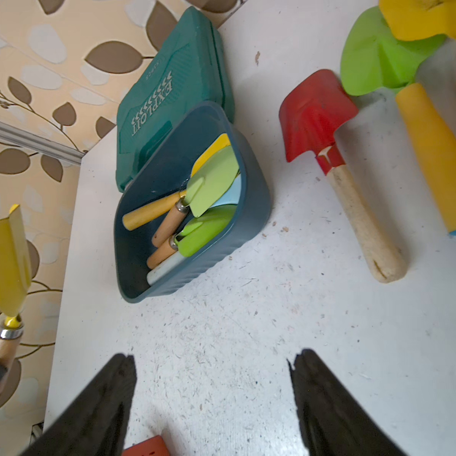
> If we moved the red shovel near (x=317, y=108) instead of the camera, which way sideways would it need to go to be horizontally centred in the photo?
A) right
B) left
B) left
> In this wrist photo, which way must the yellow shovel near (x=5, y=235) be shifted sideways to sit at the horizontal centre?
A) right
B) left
A) right
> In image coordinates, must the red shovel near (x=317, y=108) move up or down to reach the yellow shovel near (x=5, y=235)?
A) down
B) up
A) down
